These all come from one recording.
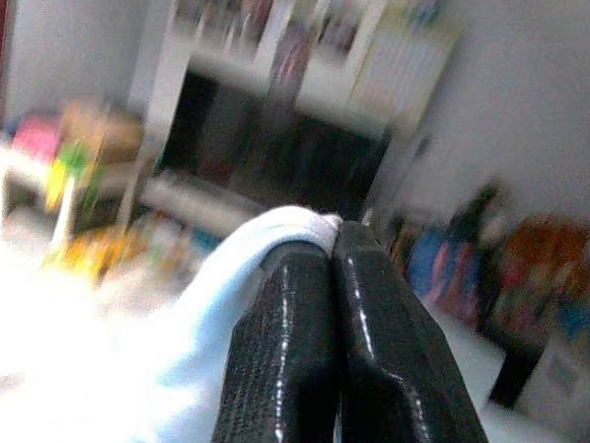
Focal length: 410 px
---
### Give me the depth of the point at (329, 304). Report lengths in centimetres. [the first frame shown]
6.9 centimeters

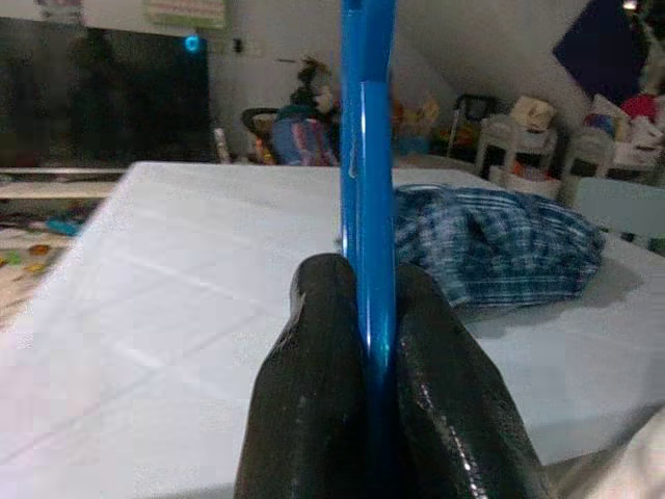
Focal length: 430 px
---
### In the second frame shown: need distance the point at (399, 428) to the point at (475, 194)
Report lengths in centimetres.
40.9 centimeters

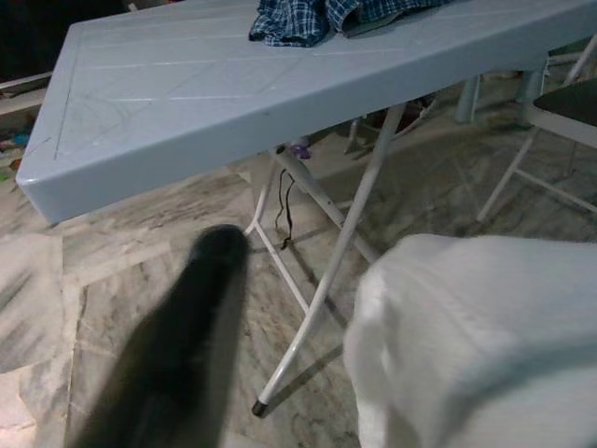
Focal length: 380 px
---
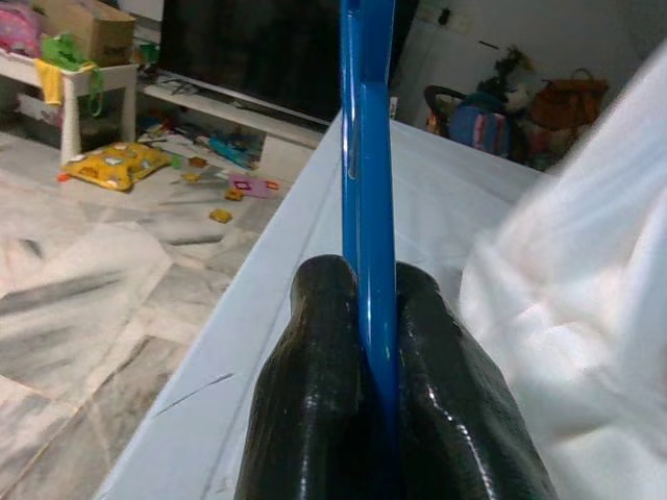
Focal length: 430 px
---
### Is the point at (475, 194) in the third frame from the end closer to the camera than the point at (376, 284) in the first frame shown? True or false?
false

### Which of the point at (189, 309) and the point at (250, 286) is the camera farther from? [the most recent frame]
the point at (189, 309)

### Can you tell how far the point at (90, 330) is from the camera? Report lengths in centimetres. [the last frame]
106.6 centimeters

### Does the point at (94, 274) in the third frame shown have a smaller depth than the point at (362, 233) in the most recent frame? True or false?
false

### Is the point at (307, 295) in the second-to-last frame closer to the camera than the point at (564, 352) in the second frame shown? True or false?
false

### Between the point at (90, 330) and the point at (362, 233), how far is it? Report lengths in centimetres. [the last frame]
118.4 centimeters

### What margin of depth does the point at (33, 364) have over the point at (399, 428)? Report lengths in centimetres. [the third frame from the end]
24.2 centimeters

